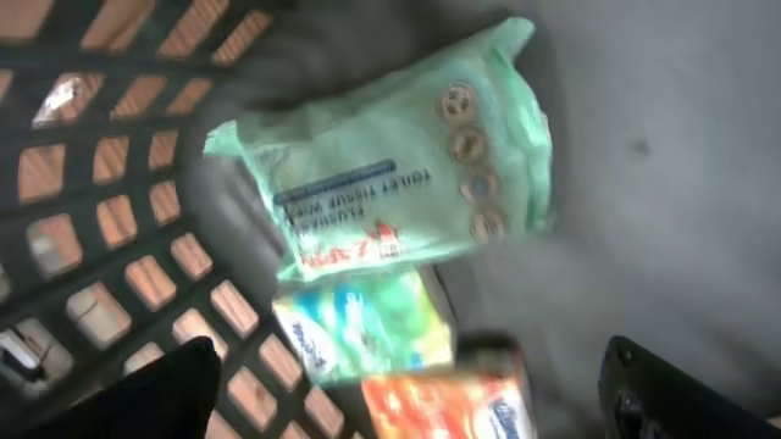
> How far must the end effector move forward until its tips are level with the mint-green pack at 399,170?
2.5 inches
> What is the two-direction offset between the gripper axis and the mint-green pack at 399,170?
Right 0.1 inches, up 1.0 inches
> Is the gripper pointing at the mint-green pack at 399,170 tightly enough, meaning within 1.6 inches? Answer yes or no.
Yes
